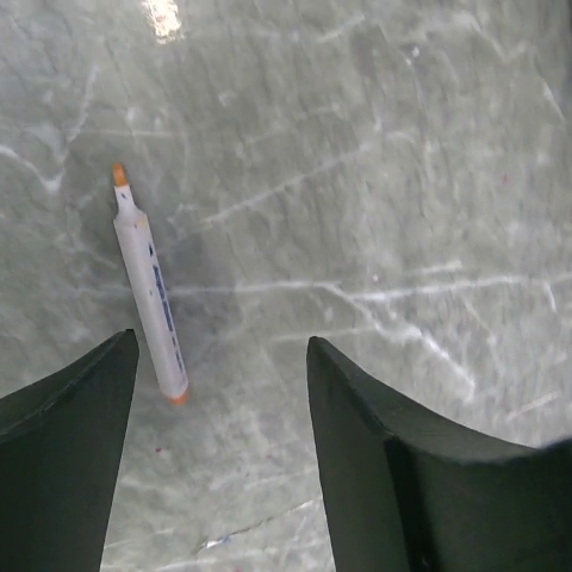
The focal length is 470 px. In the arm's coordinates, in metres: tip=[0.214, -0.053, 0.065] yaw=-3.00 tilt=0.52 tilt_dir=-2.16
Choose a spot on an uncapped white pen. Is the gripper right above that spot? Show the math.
Uncapped white pen: at (149, 287)
Going straight down, the gripper lands at: (178, 268)
Offset right in the image ≈ -0.014 m
Offset up in the image ≈ -0.005 m
Image right, in the arm's axes = (cos(yaw), sin(yaw)) = (cos(-3.00), sin(-3.00)) = (-0.990, -0.141)
Image up, in the arm's axes = (-sin(yaw), cos(yaw)) = (0.141, -0.990)
Move = offset right · image right + offset up · image up = -0.014 · (-0.990, -0.141) + (-0.005) · (0.141, -0.990) = (0.013, 0.007) m
Goal = tip + move = (0.214, -0.053) + (0.013, 0.007) = (0.227, -0.046) m
Distance to move = √(0.013² + 0.007²) = 0.015 m
Lined up (within 0.02 m)? 0.015 < 0.02, so yes
